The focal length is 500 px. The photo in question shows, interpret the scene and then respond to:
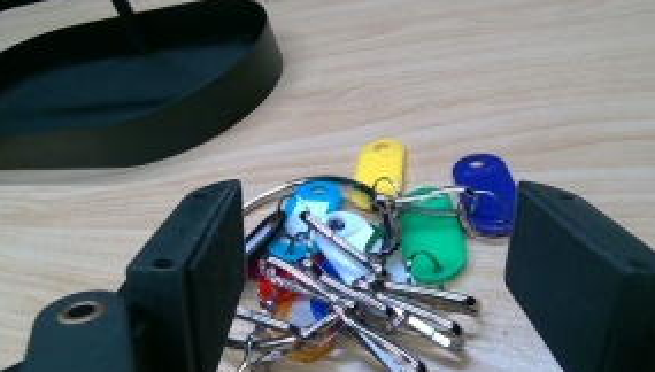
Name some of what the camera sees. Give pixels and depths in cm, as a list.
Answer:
- keys (357, 258): 16.7 cm

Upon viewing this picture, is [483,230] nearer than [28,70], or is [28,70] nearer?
[483,230]

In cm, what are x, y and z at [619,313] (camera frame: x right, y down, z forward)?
(4.1, 1.8, 6.9)

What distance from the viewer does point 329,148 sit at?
9.75 inches

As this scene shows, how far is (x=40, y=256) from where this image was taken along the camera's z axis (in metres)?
0.247

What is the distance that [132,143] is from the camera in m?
0.276

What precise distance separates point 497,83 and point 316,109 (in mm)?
96

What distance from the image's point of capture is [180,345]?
7.2cm

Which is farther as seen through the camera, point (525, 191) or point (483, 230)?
point (483, 230)

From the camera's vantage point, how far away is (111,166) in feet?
0.960

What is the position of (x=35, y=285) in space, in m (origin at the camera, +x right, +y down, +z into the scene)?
(-0.135, 0.046, 0.231)

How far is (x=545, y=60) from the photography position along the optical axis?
25.2 centimetres

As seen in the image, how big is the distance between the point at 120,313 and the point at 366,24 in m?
0.311

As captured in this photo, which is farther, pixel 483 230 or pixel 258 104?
pixel 258 104

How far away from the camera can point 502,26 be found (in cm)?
29.1

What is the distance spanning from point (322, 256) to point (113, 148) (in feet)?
0.539

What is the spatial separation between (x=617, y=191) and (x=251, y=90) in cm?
19.6

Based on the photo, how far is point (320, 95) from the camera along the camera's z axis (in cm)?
28.9
